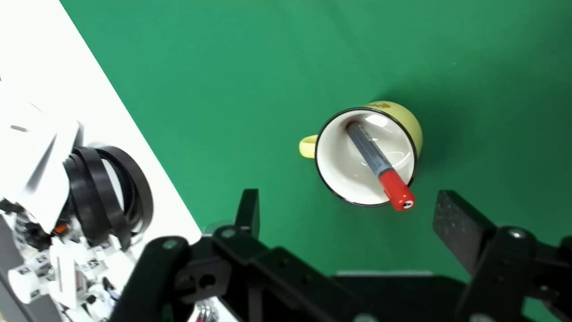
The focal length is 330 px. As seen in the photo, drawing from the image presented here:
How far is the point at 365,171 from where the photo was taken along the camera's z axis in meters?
0.337

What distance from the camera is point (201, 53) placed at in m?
0.474

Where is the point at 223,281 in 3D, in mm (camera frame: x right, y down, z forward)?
(-23, 42, 116)

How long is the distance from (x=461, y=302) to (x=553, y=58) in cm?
31.8

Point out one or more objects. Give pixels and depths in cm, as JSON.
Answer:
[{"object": "marker", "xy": [377, 163], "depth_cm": 30.8}]

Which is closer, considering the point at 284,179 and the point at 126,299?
the point at 126,299

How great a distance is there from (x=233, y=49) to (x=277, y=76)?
76mm

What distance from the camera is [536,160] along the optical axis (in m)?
0.323

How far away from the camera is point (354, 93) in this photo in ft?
1.270

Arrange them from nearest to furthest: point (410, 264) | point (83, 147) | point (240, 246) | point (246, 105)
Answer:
1. point (240, 246)
2. point (410, 264)
3. point (246, 105)
4. point (83, 147)

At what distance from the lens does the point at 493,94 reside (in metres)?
0.322

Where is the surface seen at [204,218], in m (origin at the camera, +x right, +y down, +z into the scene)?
(-0.148, 0.098, 0.580)

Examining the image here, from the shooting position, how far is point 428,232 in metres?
0.398

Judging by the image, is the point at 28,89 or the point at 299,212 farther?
the point at 28,89

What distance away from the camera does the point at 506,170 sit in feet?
1.108

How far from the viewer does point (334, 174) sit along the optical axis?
1.101 ft

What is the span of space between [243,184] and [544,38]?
0.398 meters

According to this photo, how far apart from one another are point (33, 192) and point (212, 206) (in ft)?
1.885
